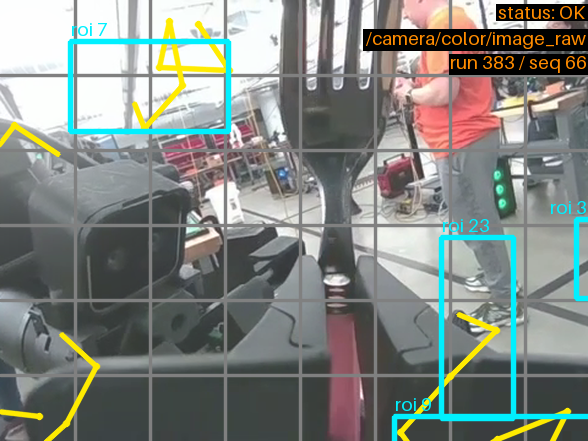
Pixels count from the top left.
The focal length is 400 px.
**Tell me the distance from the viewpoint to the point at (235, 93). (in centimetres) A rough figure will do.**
approx. 552 cm

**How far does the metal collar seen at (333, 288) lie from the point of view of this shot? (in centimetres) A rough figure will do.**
approx. 10 cm

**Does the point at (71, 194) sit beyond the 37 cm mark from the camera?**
no

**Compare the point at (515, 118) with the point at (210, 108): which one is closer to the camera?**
the point at (515, 118)

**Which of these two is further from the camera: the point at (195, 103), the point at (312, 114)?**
the point at (195, 103)

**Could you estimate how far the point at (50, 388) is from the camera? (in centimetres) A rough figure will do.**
approx. 3 cm

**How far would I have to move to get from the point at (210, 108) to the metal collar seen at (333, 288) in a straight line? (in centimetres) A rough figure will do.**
approx. 567 cm

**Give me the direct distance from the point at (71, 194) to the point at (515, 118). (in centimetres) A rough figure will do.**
approx. 401 cm

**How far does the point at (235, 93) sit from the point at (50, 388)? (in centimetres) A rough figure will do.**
approx. 582 cm

